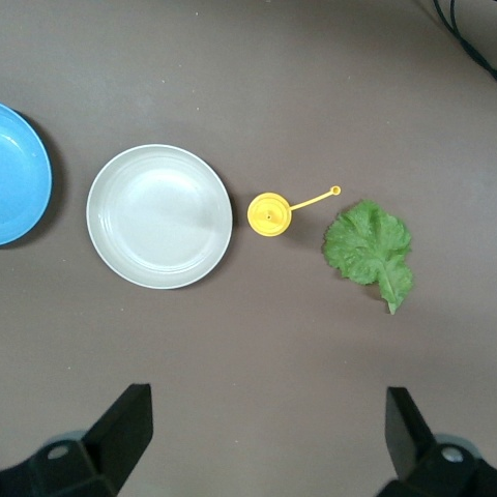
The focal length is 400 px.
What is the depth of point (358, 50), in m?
0.550
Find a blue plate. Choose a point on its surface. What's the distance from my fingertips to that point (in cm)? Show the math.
Where the fingertips would meet: pixel (272, 396), depth ≈ 16.4 cm
Blue plate: pixel (2, 171), depth ≈ 54.6 cm
Ahead = object depth − fingertip depth = 54.6 − 16.4 = 38.2 cm
Right of the fingertips ≈ -39.7 cm
Down from the fingertips ≈ -16.8 cm
Total distance = √(ahead² + right² + down²) = √(38.2² + (-39.7)² + (-16.8)²) = 57.6 cm
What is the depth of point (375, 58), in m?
0.552
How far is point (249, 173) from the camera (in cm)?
56.9
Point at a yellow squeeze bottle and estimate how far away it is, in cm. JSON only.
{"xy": [270, 214], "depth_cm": 42.6}
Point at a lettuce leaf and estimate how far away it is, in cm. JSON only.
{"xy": [371, 249], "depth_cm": 57.7}
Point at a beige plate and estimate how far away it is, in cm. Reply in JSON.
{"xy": [159, 214], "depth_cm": 56.6}
